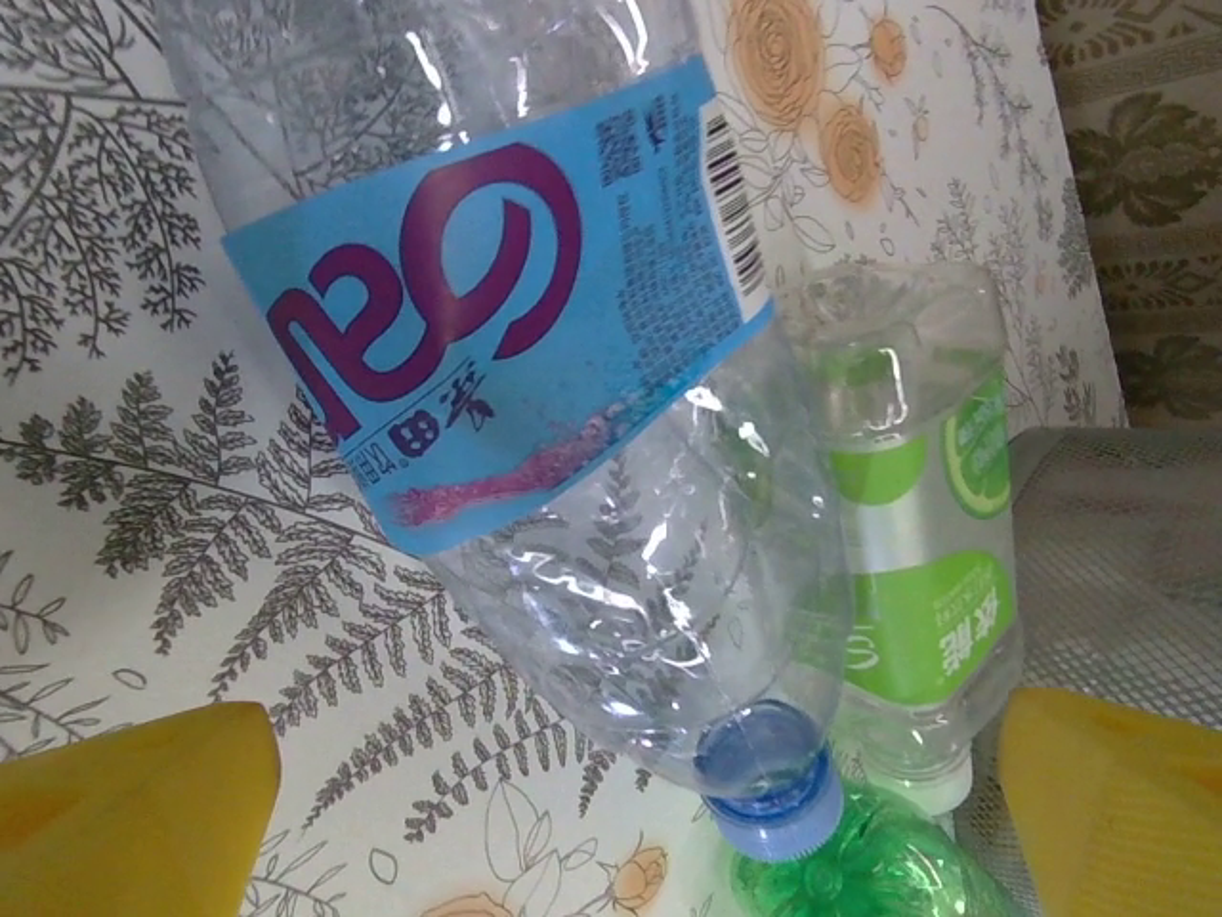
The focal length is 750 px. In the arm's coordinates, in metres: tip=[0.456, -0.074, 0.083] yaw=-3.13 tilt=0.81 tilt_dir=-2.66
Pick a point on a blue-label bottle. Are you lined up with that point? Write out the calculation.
Blue-label bottle: at (516, 344)
Spot straight below the gripper: (397, 615)
Error right in the image ≈ -0.004 m
Error up in the image ≈ 0.049 m
Image right, in the arm's axes = (cos(yaw), sin(yaw)) = (cos(-3.13), sin(-3.13)) = (-1.000, -0.012)
Image up, in the arm's axes = (-sin(yaw), cos(yaw)) = (0.012, -1.000)
Move = error right · image right + error up · image up = -0.004 · (-1.000, -0.012) + 0.049 · (0.012, -1.000) = (0.005, -0.049) m
Target = tip + move = (0.456, -0.074) + (0.005, -0.049) = (0.461, -0.123) m
Distance to move = √(0.005² + (-0.049)²) = 0.049 m
Lined up (within 0.02 m)? 0.049 ≥ 0.02, so no
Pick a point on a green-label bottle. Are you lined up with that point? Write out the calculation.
Green-label bottle: at (917, 554)
Spot straight below the gripper: (397, 615)
Error right in the image ≈ 0.094 m
Error up in the image ≈ 0.004 m
Image right, in the arm's axes = (cos(yaw), sin(yaw)) = (cos(-3.13), sin(-3.13)) = (-1.000, -0.012)
Image up, in the arm's axes = (-sin(yaw), cos(yaw)) = (0.012, -1.000)
Move = error right · image right + error up · image up = 0.094 · (-1.000, -0.012) + 0.004 · (0.012, -1.000) = (-0.094, -0.005) m
Target = tip + move = (0.456, -0.074) + (-0.094, -0.005) = (0.362, -0.079) m
Distance to move = √((-0.094)² + (-0.005)²) = 0.094 m
Lined up (within 0.02 m)? 0.094 ≥ 0.02, so no
